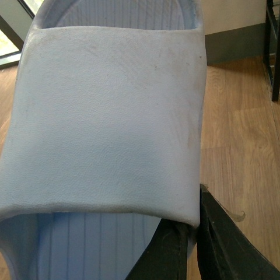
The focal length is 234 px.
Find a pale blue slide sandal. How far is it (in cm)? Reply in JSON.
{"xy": [109, 128], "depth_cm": 7.3}
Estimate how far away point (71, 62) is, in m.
0.083
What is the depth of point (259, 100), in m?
0.698
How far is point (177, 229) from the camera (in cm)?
6.8
